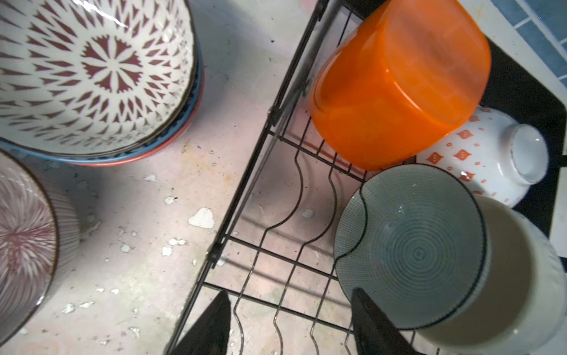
Input: In the camera frame, which vertical direction should the end effector take to move away from the orange bowl seen at (399, 83): up or down?
Output: down
Input: i want the grey bowl seen at (411, 245) where the orange bowl seen at (399, 83) is. how far left/right, up/down and forward/back in camera terms?
Output: left by 0.027 metres, up by 0.097 metres and back by 0.032 metres
